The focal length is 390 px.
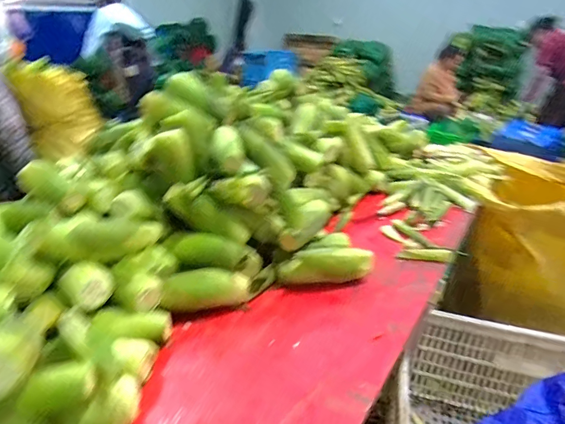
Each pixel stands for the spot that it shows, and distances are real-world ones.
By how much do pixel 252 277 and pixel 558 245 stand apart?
92.5 cm

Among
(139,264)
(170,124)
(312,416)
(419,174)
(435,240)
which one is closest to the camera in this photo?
(312,416)

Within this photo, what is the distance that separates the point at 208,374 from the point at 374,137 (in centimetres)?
98.9

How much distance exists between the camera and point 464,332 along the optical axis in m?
0.955

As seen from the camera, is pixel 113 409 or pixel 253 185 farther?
pixel 253 185

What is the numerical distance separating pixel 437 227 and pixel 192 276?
68.2cm

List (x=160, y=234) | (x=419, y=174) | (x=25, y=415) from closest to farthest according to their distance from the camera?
(x=25, y=415), (x=160, y=234), (x=419, y=174)

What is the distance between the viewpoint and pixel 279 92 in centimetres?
139.7

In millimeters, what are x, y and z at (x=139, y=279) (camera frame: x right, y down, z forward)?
(-264, 124, 712)

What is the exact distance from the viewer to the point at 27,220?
0.766 m

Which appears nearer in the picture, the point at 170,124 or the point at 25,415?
the point at 25,415

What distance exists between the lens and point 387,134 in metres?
1.373

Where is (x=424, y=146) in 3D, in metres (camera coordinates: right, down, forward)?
(0.542, -0.251, 1.470)

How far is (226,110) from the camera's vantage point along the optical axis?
0.983 metres

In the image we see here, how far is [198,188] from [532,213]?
0.930m

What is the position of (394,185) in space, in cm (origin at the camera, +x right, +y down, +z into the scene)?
(38.1, -8.9, 130.5)

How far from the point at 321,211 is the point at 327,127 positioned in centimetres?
36.8

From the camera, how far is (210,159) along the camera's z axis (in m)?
0.879

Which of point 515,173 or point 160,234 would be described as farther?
point 515,173

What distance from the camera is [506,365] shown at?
0.954 meters

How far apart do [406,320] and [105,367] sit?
53.2cm

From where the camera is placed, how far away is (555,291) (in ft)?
4.020

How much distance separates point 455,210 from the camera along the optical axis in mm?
1137
